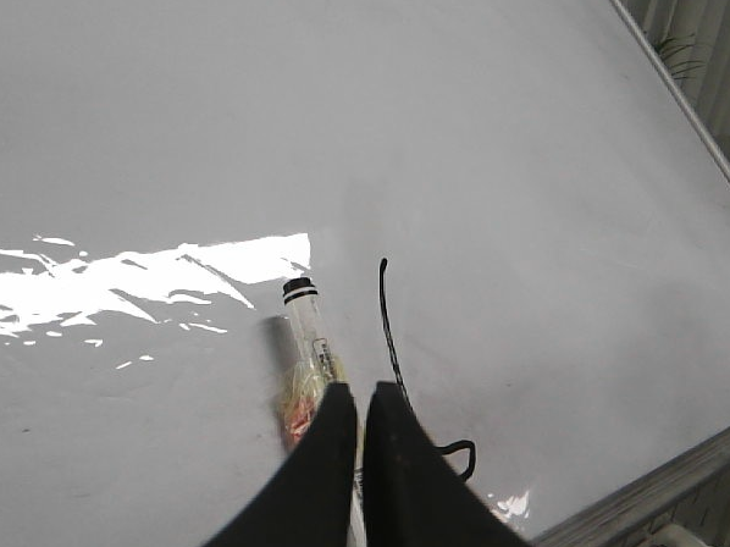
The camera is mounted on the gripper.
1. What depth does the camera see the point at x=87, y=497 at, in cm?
20.7cm
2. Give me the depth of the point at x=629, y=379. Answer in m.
0.365m
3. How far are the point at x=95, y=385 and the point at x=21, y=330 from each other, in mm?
33mm
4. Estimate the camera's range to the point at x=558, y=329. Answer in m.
0.355m
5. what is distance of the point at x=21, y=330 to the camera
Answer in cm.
21.9cm
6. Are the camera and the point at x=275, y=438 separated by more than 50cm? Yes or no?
no
